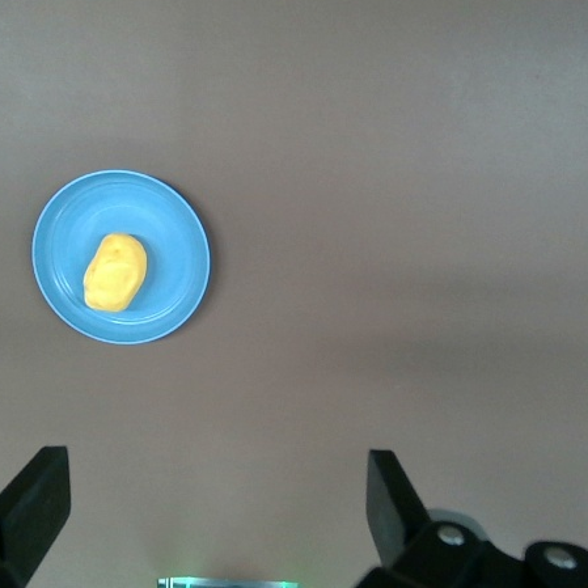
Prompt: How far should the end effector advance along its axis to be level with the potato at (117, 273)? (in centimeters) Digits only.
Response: 39.0

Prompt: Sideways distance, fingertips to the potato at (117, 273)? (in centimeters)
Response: left by 13.7

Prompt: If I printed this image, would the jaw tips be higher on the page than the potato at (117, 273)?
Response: no

